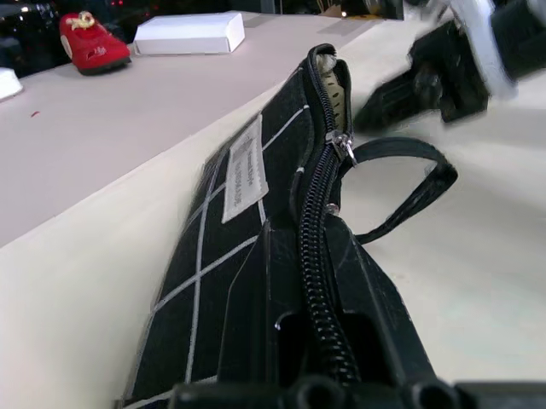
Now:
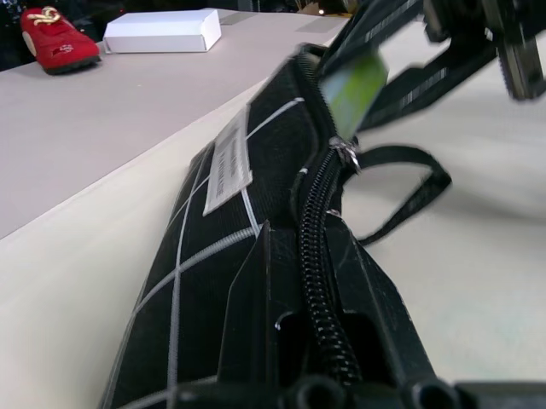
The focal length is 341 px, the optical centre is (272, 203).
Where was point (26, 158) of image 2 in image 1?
[64, 152]
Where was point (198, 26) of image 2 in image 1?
[223, 29]
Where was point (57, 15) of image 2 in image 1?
[92, 20]
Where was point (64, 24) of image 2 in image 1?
[98, 28]
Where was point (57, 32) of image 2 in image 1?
[92, 36]
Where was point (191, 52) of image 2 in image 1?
[215, 54]
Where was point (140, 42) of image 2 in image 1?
[167, 44]
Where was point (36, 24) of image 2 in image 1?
[73, 28]
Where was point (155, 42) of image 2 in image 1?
[182, 44]
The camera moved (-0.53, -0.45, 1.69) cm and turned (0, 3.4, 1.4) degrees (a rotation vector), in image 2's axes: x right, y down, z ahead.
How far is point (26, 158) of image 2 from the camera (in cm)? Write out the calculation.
Match in image 1: (64, 152)
Lens distortion: small
Without the rotation = (64, 152) rotated by (0, -3.4, -1.4) degrees = (34, 156)
Parallax in x = 34 - 26 = 8 px, too small to triangulate
Depth ~ 30.7 cm
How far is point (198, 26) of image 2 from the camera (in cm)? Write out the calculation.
Match in image 1: (223, 29)
Lens distortion: small
Without the rotation = (223, 29) rotated by (0, -3.4, -1.4) degrees = (198, 29)
Parallax in y = 29 - 26 = 3 px, too small to triangulate
Depth ~ 51.6 cm
